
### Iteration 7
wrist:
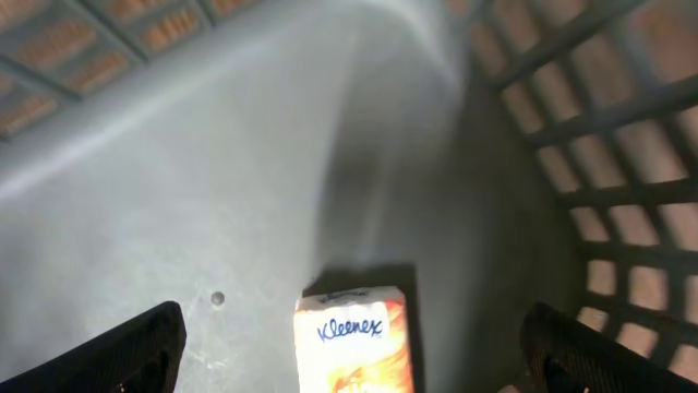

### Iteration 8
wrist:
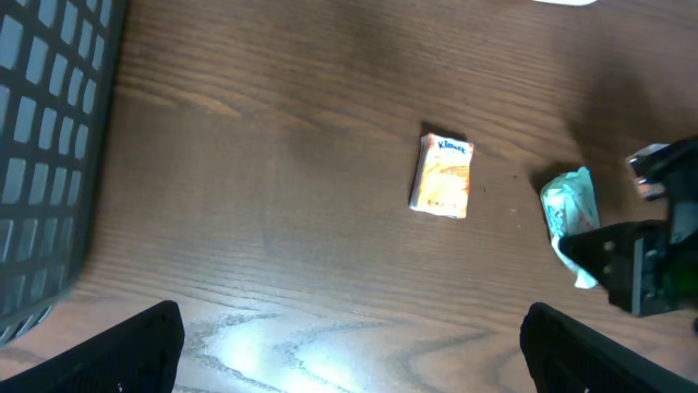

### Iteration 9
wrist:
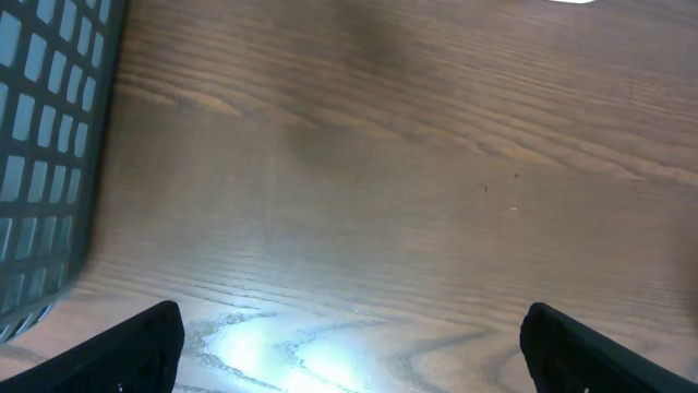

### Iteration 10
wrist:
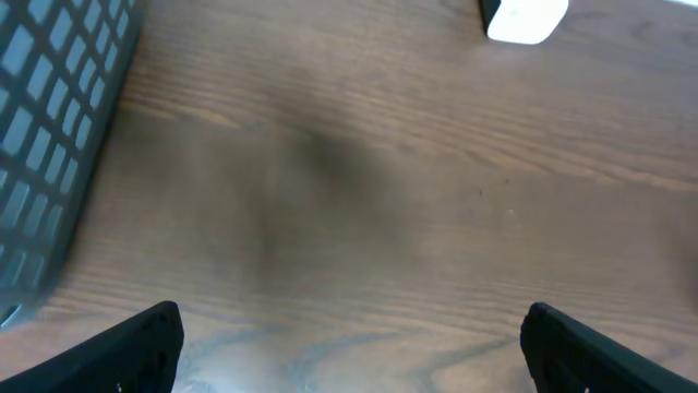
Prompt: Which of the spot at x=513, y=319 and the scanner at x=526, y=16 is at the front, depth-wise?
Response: The spot at x=513, y=319.

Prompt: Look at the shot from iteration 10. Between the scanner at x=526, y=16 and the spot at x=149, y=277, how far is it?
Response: ~0.494 m.

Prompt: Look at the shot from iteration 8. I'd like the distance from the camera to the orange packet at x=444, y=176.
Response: ~0.333 m.

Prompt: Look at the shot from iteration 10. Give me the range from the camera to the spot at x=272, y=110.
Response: ~0.366 m.

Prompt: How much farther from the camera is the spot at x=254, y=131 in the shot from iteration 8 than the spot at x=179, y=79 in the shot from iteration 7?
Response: 0.165 m.

